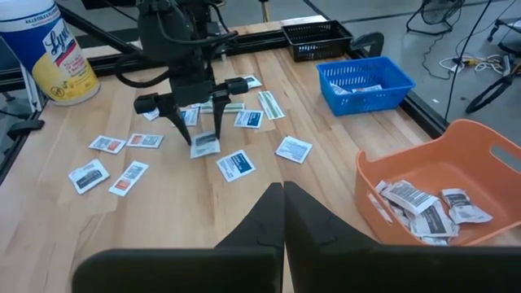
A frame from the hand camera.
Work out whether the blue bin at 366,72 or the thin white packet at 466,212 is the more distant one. The blue bin is farther.
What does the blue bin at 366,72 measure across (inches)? Probably around 6.3 inches.
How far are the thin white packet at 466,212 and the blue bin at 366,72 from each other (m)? Straight line: 0.326 meters.
